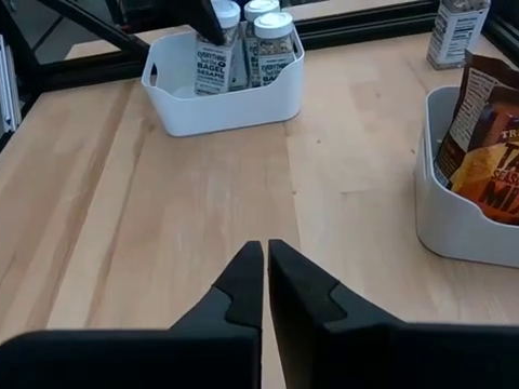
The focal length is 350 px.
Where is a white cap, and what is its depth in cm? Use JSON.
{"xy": [275, 22], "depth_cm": 39.9}
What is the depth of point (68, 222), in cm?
39.7
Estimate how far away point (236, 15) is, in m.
0.37
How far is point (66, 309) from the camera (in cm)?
32.1
